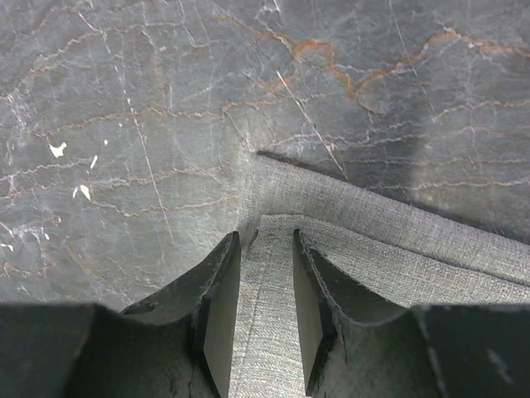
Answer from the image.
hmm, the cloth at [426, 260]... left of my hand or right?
For the cloth at [426, 260], it's right.
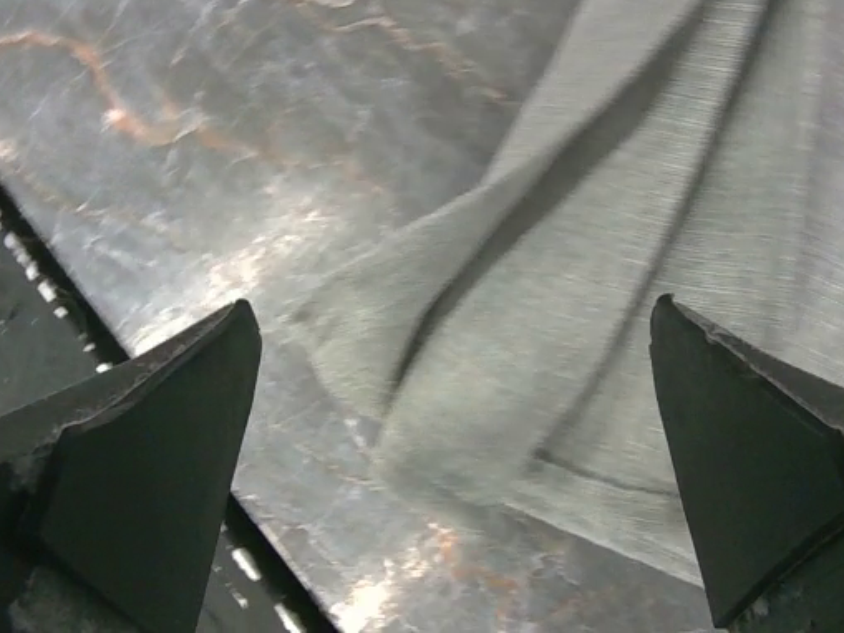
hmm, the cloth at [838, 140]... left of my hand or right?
For the cloth at [838, 140], it's right.
